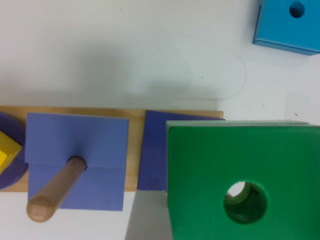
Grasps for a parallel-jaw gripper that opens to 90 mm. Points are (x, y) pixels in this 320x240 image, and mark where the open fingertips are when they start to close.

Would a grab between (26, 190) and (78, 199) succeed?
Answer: Yes

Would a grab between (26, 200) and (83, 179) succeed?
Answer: Yes

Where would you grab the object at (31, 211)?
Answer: [[39, 228], [77, 149]]

